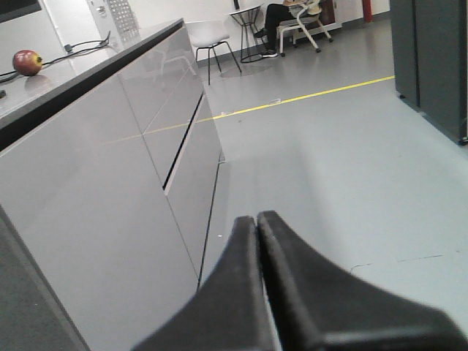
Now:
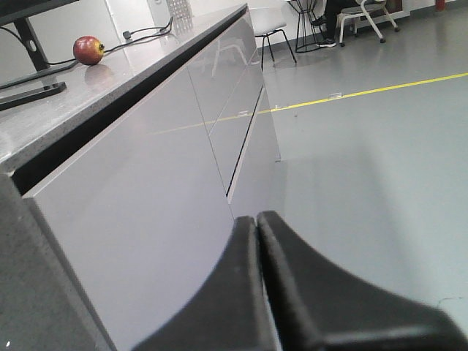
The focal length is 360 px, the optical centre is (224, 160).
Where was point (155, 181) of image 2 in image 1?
[88, 170]
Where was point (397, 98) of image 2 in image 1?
[328, 101]
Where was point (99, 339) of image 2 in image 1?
[39, 290]
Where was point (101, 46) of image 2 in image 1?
[39, 59]
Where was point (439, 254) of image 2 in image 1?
[354, 230]
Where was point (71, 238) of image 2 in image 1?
[11, 207]
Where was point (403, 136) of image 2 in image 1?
[331, 134]
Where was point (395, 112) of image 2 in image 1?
[325, 114]
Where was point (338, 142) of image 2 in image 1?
[276, 143]
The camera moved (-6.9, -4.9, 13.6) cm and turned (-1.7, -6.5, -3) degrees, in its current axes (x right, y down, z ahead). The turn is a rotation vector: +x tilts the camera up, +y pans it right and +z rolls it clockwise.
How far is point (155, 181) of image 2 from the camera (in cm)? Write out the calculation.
In image 1: (88, 170)
Lens distortion: small
Without the rotation = (88, 170) rotated by (1.7, 6.5, 3) degrees = (133, 153)
Disparity in y = 153 - 181 = -28 px
Pixels from centre = 153 - 160 = -7 px
Depth = (focal length * move down - pixels from centre * move ahead) / disparity = (360 * (-4.9) - (-7) * 13.6) / (-28) = (-1764 - (-95.2)) / (-28) = -1668.8 / (-28) = 59.6 cm
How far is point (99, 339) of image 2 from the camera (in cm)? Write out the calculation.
In image 1: (39, 290)
Lens distortion: small
Without the rotation = (39, 290) rotated by (1.7, 6.5, 3) degrees = (84, 264)
Disparity in y = 264 - 339 = -75 px
Pixels from centre = 264 - 160 = 104 px
Depth = (focal length * move down - pixels from centre * move ahead) / disparity = (360 * (-4.9) - 104 * 13.6) / (-75) = (-1764 - 1414.4) / (-75) = -3178.4 / (-75) = 42.4 cm
